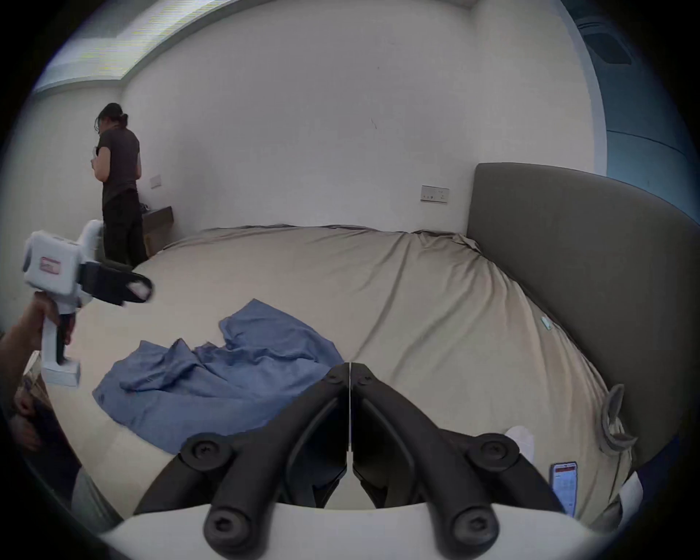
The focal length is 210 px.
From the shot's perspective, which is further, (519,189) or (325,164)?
(325,164)

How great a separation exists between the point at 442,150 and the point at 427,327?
110.1 cm

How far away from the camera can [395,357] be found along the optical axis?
0.409 metres

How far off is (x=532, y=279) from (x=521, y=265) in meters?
0.091

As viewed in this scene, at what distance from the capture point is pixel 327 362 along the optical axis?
38.7 cm

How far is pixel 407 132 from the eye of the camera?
3.237 ft

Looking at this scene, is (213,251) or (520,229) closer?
(520,229)

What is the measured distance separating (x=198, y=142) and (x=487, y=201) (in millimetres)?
1933

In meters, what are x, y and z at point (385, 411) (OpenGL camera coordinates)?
(0.013, -0.050, -0.068)

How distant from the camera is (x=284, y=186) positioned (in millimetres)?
1195

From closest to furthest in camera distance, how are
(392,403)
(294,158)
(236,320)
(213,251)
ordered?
(392,403) → (236,320) → (213,251) → (294,158)

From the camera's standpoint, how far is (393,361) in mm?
402

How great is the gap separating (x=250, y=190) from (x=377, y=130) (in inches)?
35.23

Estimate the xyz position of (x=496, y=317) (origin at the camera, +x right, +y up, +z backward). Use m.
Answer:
(0.438, -0.110, -0.518)

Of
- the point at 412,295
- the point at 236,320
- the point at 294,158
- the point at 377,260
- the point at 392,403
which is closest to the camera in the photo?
the point at 392,403

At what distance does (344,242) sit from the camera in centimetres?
104.2

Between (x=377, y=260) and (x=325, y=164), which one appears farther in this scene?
(x=325, y=164)

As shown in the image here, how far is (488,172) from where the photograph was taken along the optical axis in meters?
0.867

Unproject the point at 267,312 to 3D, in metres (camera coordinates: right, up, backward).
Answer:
(-0.221, -0.088, -0.526)

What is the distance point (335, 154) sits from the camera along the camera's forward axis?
108.6cm

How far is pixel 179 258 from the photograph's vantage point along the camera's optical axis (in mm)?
859

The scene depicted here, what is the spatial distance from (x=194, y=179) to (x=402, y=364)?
5.740ft

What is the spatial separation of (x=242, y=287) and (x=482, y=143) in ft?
4.944
